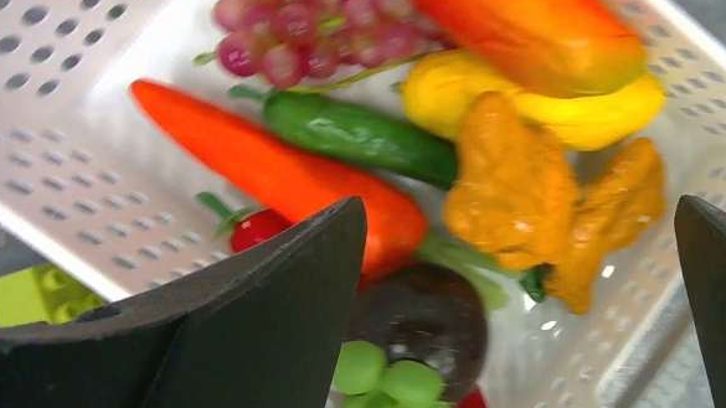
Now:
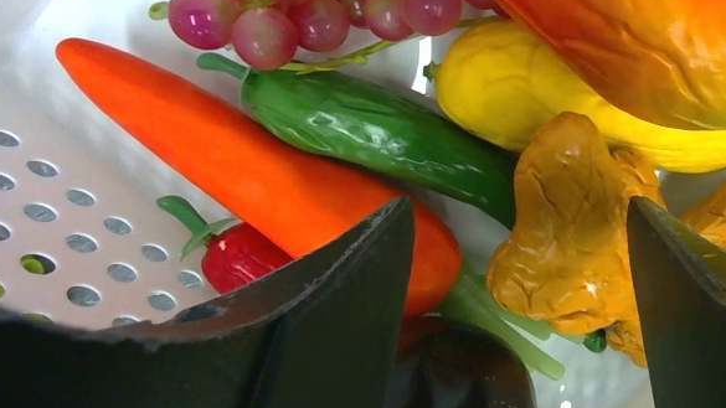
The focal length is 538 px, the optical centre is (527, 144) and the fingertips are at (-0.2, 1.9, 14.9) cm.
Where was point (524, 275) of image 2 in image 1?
[470, 206]
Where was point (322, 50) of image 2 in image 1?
[321, 77]
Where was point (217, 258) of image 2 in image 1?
[241, 235]
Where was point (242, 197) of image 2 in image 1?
[261, 186]
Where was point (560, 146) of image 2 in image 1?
[485, 111]
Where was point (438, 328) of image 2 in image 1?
[410, 266]
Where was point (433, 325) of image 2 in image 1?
[406, 265]
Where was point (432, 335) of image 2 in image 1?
[405, 267]
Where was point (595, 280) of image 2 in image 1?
[523, 220]
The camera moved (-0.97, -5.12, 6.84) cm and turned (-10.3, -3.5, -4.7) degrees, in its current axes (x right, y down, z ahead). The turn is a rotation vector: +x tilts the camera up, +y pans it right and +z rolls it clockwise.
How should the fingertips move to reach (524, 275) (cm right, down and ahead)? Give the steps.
Same point in image 1: (470, 206)
Lens distortion: small
With the camera's turn undone = (470, 206) rotated by (10.3, 3.5, 4.7) degrees = (502, 105)
Disparity in y = 105 − 275 = -170 px
Pixels from centre = 105 − 144 = -39 px
Depth = (focal length × move down − pixels from centre × move ahead) ÷ disparity = (538 × (-5.12) − (-39) × 6.84) ÷ (-170) = (-2754.56 − (-266.76)) ÷ (-170) = -2487.8 ÷ (-170) = 14.6 cm
Right of the camera = (x − centre x) × depth ÷ focal length = (524 − 527) × 14.6 ÷ 538 = -0.1 cm
Down from the camera = (y − centre y) × depth ÷ focal length = (275 − 144) × 14.6 ÷ 538 = 3.6 cm
From the fingertips = (right, down, depth) − fingertips = (-0.1, 3.6, 14.6) − (-0.2, 1.9, 14.9) = (0.1, 1.7, -0.3) cm
Between the fingers? yes
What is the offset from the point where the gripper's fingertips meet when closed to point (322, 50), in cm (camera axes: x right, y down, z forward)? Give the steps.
Same point in image 1: (321, 77)
Lens distortion: small
With the camera's turn undone = (321, 77) rotated by (10.3, 3.5, 4.7) degrees = (360, -38)
Disparity in y = -38 − 50 = -88 px
Pixels from centre = -38 − 144 = -182 px
Depth = (focal length × move down − pixels from centre × move ahead) ÷ disparity = (538 × (-5.12) − (-182) × 6.84) ÷ (-88) = (-2754.56 − (-1244.88)) ÷ (-88) = -1509.68 ÷ (-88) = 17.2 cm
Right of the camera = (x − centre x) × depth ÷ focal length = (322 − 527) × 17.2 ÷ 538 = -6.6 cm
Down from the camera = (y − centre y) × depth ÷ focal length = (50 − 144) × 17.2 ÷ 538 = -3.0 cm
From the fingertips = (right, down, depth) − fingertips = (-6.6, -3.0, 17.2) − (-0.2, 1.9, 14.9) = (-6.4, -4.9, 2.3) cm
Between the fingers? no
